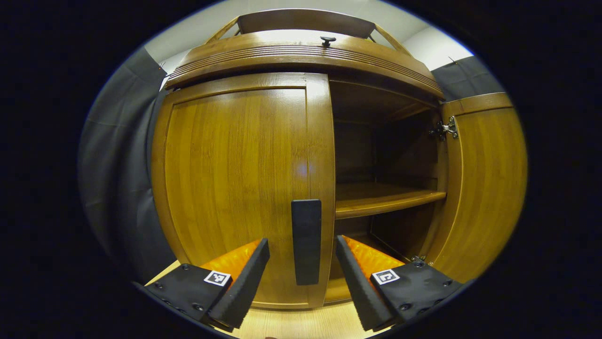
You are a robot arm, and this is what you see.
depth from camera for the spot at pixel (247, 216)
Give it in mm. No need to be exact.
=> 179 millimeters
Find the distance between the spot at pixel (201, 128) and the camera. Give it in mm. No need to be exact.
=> 163 millimeters
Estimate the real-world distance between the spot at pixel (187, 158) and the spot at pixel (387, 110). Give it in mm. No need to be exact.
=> 429 millimeters
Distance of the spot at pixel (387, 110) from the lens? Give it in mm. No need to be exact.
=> 306 millimeters
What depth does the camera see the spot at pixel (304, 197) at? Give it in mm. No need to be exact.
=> 186 millimeters
